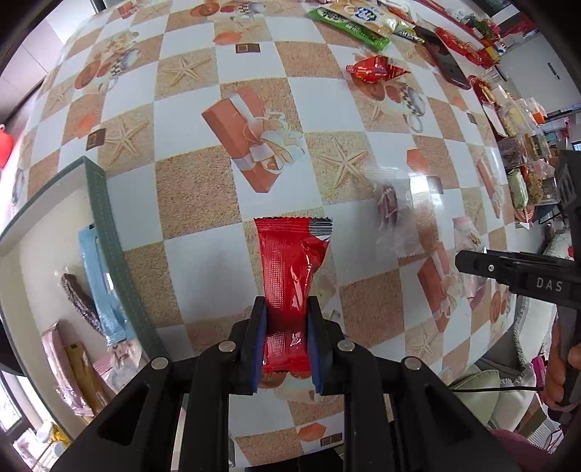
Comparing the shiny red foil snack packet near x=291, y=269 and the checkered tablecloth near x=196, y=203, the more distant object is the checkered tablecloth.
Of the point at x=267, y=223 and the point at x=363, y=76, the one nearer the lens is the point at x=267, y=223.
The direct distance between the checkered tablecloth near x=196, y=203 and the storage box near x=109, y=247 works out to 73 millimetres.
